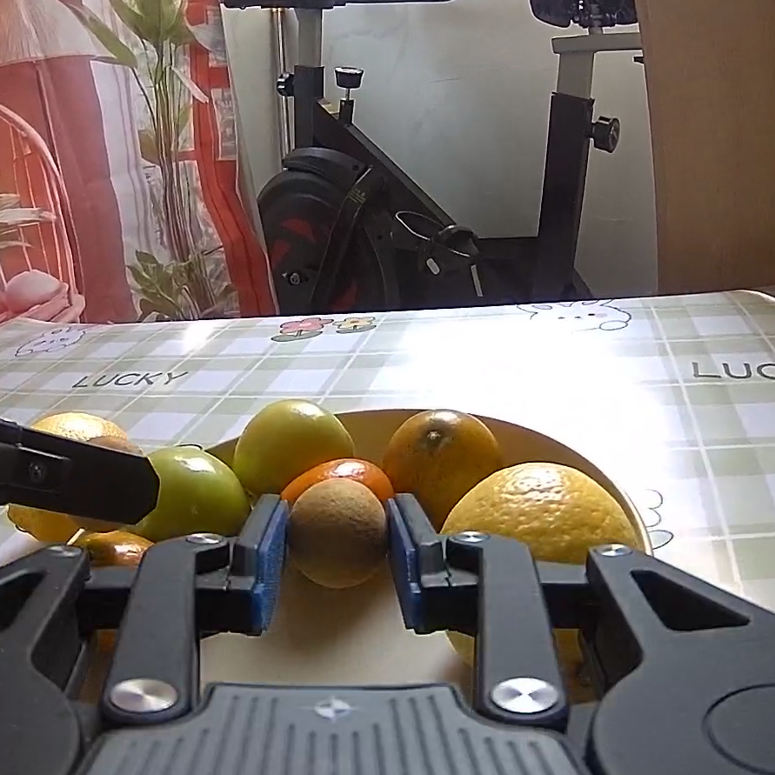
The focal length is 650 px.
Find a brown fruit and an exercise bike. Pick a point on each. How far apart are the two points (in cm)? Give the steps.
Brown fruit: pixel (335, 519), depth: about 13.1 cm
Exercise bike: pixel (354, 237), depth: about 122.0 cm
Difference across the image: about 25.4 cm
Depth difference = 122.0 - 13.1 = 108.9 cm
Distance = sqrt(difference across the image^2 + depth difference^2) = sqrt(25.4^2 + 108.9^2) = 111.8 cm
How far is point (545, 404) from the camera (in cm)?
30.6
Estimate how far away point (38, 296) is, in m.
0.795
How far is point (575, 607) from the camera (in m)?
0.085
